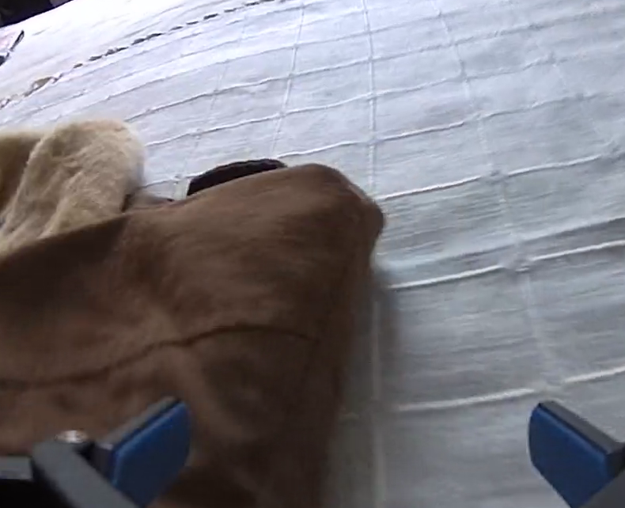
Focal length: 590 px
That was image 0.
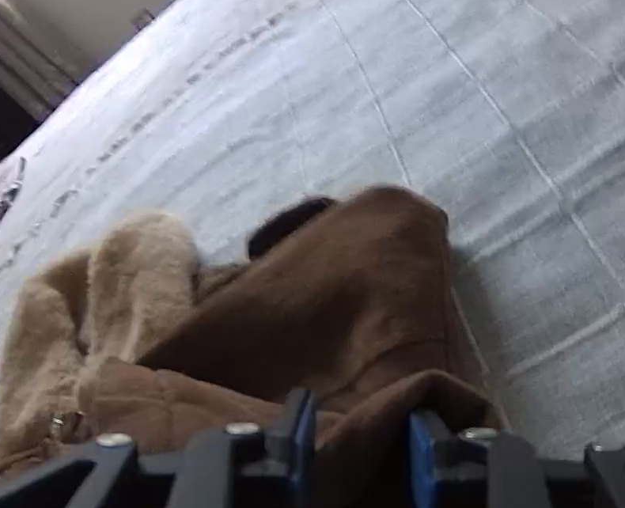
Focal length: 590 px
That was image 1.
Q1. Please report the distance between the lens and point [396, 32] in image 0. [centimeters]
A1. I'd say 52.5 cm.

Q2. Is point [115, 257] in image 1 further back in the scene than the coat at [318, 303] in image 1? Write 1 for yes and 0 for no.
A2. 1

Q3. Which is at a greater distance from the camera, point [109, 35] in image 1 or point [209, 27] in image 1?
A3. Point [109, 35] in image 1, by depth.

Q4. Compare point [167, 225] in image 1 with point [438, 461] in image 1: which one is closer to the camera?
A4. Pretty sure it's point [438, 461] in image 1.

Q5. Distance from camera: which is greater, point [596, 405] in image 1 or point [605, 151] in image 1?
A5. I think point [605, 151] in image 1.

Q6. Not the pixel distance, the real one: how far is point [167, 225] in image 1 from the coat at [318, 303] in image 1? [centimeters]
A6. Looks like 20.8 cm.

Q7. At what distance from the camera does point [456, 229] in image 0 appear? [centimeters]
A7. Estimated at 30.1 cm.

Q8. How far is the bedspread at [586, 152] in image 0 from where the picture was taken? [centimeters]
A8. Roughly 31.5 cm.

